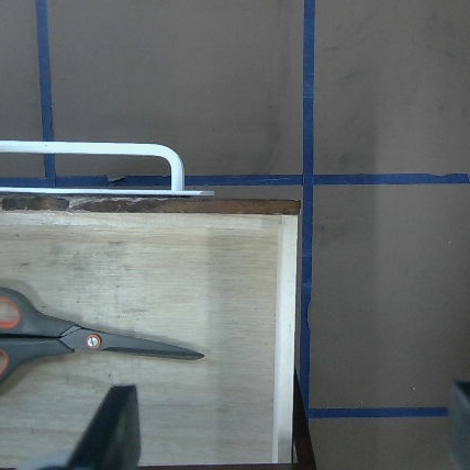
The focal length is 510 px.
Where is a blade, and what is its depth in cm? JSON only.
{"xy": [85, 338], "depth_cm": 36.9}
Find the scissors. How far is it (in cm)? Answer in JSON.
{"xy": [9, 333], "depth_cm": 36.5}
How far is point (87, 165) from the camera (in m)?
0.48
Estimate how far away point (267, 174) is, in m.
0.48
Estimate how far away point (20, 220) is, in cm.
33.1
